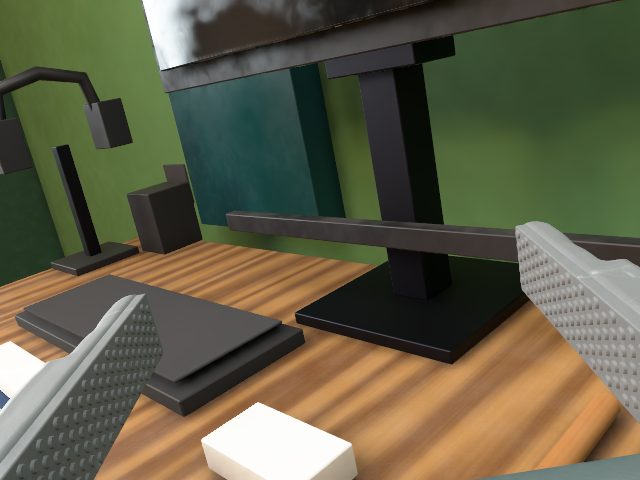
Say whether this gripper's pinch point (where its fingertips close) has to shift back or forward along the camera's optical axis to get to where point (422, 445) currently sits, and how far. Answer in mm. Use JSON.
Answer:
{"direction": "forward", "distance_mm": 242}

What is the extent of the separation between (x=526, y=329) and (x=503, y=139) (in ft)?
1.215

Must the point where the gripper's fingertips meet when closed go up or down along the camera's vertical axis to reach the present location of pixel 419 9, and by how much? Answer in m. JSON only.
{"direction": "up", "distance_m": 0.226}

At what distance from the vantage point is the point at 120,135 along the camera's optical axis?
1.167 m

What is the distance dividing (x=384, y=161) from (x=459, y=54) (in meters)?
0.329

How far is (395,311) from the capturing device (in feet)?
2.141

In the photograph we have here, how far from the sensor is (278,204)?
1.183m

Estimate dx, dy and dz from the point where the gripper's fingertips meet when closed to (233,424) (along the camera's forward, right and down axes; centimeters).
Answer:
(26.7, -7.4, 13.0)

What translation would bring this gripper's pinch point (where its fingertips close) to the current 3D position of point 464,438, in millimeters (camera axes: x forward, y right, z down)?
(240, 105, 132)

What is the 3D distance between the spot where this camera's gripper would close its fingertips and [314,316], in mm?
479

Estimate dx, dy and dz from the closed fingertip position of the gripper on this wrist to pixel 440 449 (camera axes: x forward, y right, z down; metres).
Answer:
(0.233, 0.085, 0.138)

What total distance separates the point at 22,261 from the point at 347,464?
2224mm

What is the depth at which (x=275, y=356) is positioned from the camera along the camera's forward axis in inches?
24.57

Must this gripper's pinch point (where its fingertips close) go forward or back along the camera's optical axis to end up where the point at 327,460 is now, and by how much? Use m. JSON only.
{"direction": "forward", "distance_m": 0.202}

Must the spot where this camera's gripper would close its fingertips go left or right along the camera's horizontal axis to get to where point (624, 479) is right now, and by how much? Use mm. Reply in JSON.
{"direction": "right", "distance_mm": 31}

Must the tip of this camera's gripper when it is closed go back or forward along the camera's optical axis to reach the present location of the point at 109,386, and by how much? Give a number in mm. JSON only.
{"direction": "back", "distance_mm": 41}

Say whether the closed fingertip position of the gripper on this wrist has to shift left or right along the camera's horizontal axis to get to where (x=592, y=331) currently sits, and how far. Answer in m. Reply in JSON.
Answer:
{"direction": "right", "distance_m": 0.063}

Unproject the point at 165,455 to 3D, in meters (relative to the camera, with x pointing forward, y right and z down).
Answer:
(0.500, -0.131, 0.182)

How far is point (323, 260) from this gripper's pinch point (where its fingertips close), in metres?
0.711

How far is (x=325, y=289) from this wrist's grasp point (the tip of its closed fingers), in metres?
0.593
